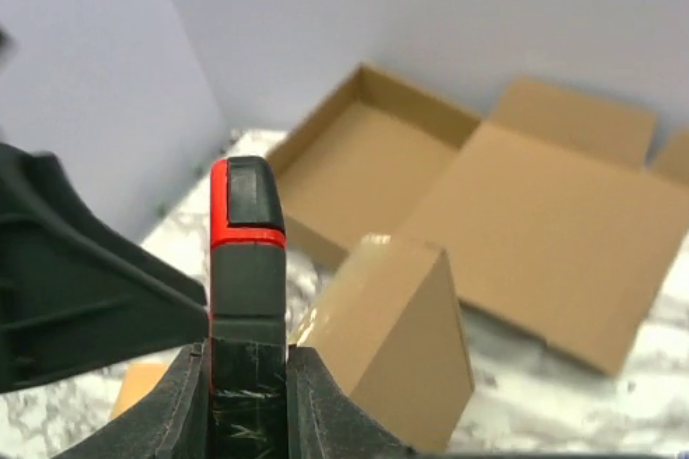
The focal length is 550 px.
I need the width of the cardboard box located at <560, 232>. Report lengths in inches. 9.4 inches
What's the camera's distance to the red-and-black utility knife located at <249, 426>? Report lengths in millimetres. 118 millimetres
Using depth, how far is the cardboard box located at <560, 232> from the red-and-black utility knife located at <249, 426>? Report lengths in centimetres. 53.1 centimetres
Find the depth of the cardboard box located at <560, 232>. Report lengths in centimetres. 55.3 centimetres
